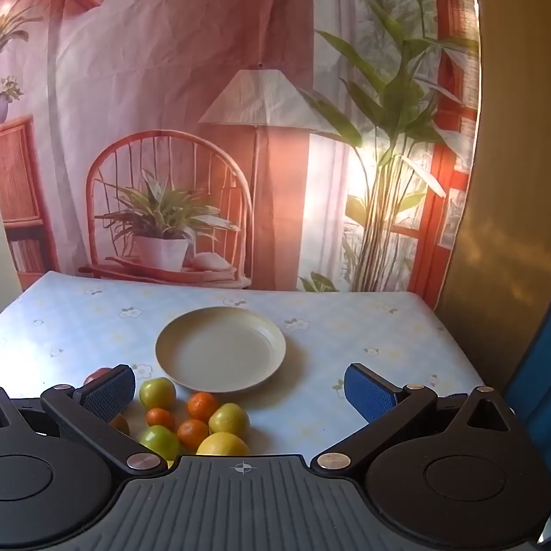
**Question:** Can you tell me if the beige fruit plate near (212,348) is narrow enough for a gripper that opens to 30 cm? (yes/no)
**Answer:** yes

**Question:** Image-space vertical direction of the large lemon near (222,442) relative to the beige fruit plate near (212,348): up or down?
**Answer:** down

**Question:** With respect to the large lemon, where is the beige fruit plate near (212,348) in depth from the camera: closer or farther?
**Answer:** farther

